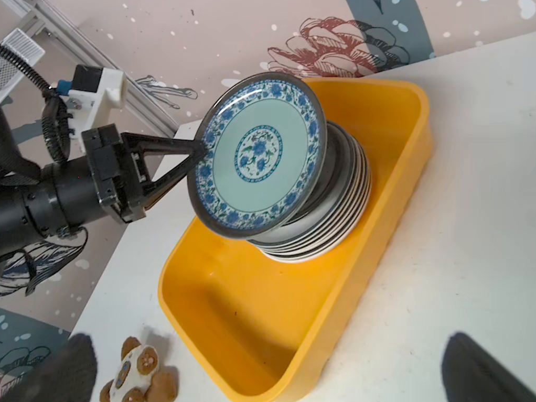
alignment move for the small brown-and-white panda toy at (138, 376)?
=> left by 16.1 centimetres, down by 34.8 centimetres
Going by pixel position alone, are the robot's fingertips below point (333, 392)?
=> no
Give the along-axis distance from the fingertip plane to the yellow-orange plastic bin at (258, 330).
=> 21.7 centimetres
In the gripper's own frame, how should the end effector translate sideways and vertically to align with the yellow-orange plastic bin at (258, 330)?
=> left by 0.9 centimetres, down by 27.4 centimetres
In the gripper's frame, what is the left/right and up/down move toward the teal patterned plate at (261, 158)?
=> left by 0.4 centimetres, down by 6.9 centimetres
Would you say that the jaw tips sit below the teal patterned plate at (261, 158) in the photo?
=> yes
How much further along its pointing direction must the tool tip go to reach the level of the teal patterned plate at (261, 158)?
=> 23.0 centimetres
